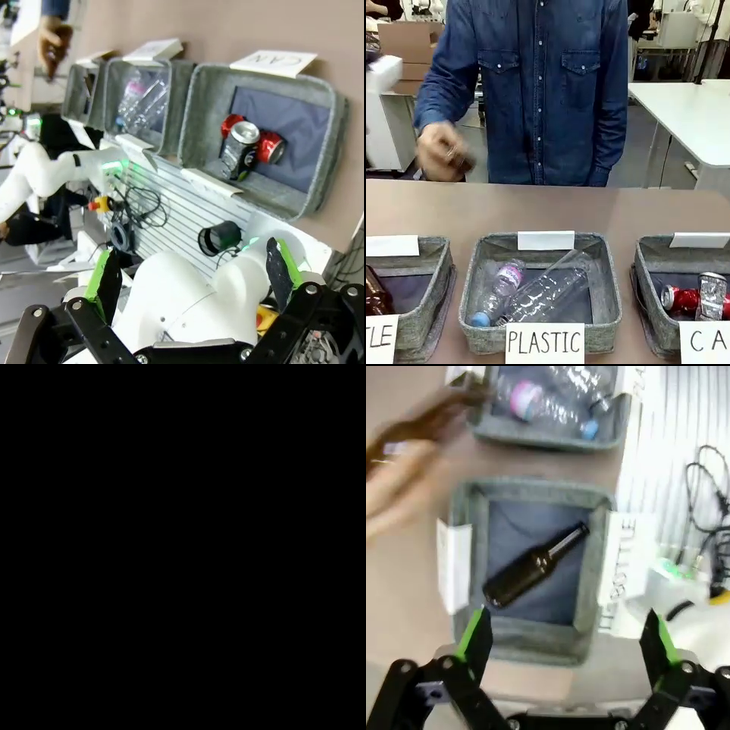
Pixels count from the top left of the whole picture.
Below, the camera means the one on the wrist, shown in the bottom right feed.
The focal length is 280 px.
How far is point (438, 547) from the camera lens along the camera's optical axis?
0.432m

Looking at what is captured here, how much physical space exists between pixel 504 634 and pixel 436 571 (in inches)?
6.51

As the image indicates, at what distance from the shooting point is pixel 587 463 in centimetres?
43.6

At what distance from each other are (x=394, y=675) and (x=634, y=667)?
29.02 inches

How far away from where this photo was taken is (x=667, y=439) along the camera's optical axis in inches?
22.03

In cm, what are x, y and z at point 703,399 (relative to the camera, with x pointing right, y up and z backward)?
(38.4, 36.8, -53.6)

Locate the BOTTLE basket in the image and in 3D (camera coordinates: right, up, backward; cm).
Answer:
(590,563), at (6.9, -2.5, -43.9)

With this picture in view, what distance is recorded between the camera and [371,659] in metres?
0.504

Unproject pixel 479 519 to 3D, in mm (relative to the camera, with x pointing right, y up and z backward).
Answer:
(-112, 48, -439)

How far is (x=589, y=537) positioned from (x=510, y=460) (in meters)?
0.180

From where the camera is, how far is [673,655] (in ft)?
0.336

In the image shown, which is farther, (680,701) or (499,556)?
(499,556)

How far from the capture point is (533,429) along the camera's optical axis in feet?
1.294

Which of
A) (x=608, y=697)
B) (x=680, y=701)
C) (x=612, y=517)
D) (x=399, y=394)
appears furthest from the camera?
(x=608, y=697)

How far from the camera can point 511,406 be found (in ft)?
1.227

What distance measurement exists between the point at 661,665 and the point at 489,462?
40.5cm

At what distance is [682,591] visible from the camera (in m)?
0.494

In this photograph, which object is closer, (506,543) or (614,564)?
(614,564)
